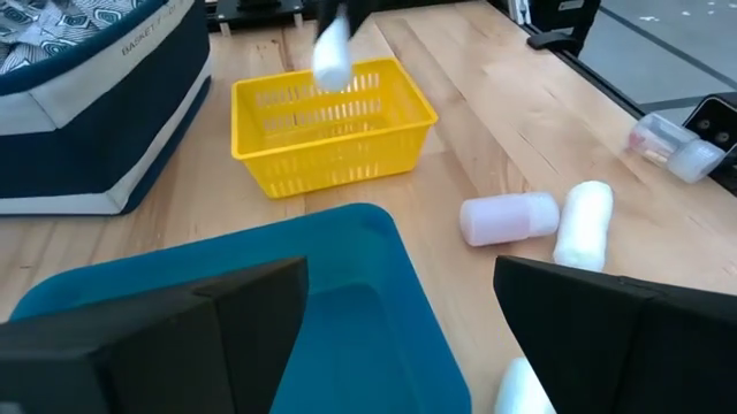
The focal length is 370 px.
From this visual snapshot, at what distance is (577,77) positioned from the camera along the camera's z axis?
427 mm

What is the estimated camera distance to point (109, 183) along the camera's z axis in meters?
0.275

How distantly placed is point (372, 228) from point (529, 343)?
0.135 metres

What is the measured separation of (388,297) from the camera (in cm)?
24.0

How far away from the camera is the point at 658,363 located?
6.1 centimetres

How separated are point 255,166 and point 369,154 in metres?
0.086

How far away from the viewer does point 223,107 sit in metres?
0.411

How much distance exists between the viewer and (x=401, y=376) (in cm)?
21.3

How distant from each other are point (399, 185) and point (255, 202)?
12.1 centimetres

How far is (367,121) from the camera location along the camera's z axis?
37.6cm

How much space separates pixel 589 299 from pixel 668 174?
12.76 inches

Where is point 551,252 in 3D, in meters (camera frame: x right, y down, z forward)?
(0.129, 0.030, 0.266)

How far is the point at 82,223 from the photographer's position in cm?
30.2

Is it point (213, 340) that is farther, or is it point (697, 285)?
point (697, 285)

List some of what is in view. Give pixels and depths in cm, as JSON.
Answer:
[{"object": "basket", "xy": [328, 128], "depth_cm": 36.8}]

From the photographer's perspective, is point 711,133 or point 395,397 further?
point 711,133

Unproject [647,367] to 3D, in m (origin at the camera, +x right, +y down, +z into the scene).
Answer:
(0.047, 0.027, 0.062)
